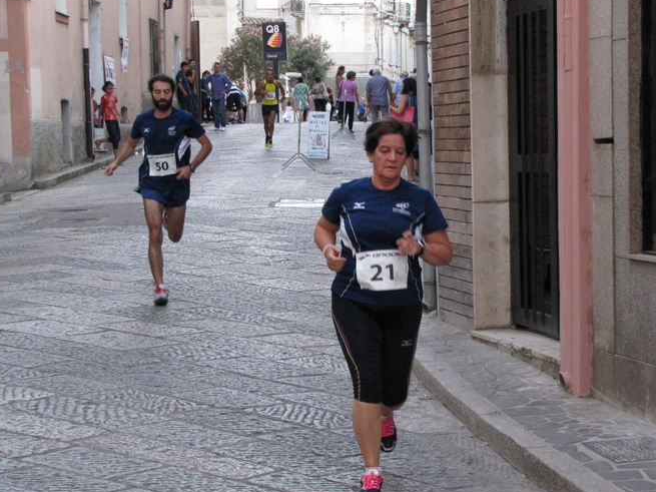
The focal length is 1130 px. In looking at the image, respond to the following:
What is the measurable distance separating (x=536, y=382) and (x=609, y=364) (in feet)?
2.36

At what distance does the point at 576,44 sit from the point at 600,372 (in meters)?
1.74

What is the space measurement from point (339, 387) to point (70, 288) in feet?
12.7

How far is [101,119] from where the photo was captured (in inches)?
979

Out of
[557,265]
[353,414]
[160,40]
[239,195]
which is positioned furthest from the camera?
[160,40]

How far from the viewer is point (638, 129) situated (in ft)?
18.4

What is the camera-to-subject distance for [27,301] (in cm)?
925

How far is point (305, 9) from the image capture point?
226ft

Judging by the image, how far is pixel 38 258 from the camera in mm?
11548

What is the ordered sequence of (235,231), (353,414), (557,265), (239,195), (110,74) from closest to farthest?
(353,414)
(557,265)
(235,231)
(239,195)
(110,74)

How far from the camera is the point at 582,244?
604cm

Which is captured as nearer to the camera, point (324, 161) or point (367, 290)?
point (367, 290)

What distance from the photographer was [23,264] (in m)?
11.2

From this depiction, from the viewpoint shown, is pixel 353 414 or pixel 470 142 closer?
pixel 353 414

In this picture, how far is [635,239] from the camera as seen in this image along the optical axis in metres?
5.67

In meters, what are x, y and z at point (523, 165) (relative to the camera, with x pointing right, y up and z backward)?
(1.30, 0.53, -7.50)

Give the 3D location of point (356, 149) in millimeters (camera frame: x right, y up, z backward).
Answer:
(629, 2155, -25249)

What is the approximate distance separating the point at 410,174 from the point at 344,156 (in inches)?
268

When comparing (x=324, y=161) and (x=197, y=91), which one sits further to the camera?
(x=197, y=91)

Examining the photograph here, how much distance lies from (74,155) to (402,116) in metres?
8.13

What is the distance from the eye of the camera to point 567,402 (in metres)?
6.06

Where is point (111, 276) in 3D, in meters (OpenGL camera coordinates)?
(-2.00, -0.28, -10.41)

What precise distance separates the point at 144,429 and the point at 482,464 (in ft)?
5.57
